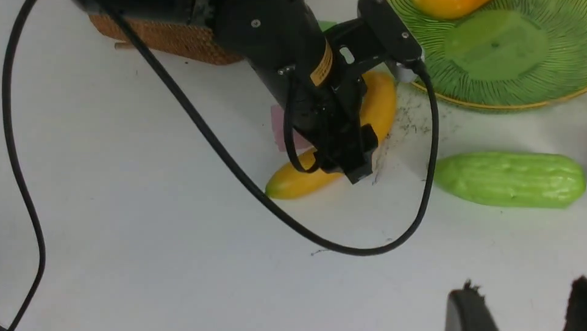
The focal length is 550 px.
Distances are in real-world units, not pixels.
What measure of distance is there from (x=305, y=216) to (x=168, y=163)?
0.168m

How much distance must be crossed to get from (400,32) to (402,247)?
0.602 feet

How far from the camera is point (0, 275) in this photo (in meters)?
0.552

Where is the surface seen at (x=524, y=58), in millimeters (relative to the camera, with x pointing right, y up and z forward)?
(242, 112, 584)

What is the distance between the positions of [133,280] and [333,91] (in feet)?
0.863

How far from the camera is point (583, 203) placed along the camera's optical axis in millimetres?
476

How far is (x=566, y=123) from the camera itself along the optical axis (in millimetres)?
529

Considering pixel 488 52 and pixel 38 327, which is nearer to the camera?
pixel 38 327

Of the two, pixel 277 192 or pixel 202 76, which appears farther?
pixel 202 76

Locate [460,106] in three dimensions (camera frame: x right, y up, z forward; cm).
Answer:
(17.0, 6.0, 56.4)

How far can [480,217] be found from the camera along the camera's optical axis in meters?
0.488

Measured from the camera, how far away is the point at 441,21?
24.88 inches

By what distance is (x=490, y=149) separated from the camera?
20.77 inches

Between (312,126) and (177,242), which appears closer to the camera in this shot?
(312,126)

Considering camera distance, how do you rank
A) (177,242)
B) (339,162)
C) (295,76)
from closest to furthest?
(295,76) < (339,162) < (177,242)

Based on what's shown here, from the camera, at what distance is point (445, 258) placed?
1.544ft

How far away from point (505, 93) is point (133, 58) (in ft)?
1.453

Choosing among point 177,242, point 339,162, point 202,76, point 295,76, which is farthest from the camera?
point 202,76

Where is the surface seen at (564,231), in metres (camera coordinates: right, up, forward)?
(0.231, -0.056, 0.465)

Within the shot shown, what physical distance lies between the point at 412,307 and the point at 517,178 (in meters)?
0.138

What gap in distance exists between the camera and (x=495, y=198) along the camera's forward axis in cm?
46.8

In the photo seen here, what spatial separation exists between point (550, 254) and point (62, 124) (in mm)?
540

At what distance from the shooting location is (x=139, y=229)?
0.552m
